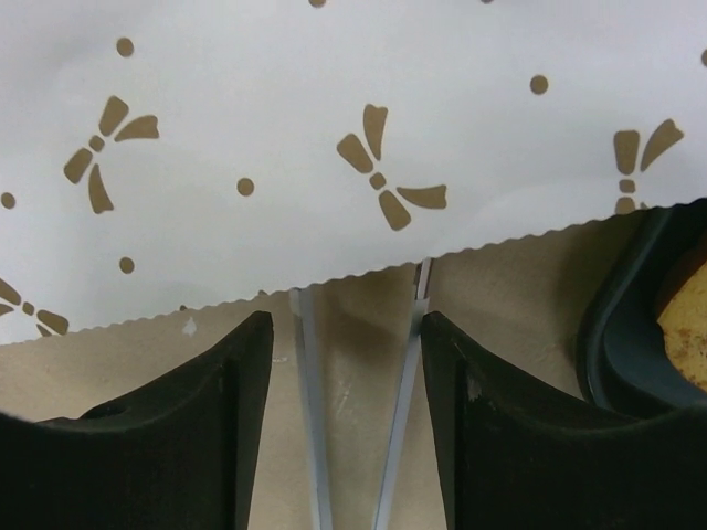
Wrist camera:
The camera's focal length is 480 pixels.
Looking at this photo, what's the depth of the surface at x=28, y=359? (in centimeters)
Roughly 19 centimeters from the viewpoint.
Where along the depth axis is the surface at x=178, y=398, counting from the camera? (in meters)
It's about 0.08 meters away.
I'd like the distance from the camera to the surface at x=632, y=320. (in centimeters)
17 centimeters, roughly.
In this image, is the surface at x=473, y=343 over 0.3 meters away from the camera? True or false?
False.
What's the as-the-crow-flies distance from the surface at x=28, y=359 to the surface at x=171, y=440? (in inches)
6 inches
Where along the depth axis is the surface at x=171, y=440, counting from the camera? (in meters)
Roughly 0.07 meters from the viewpoint.
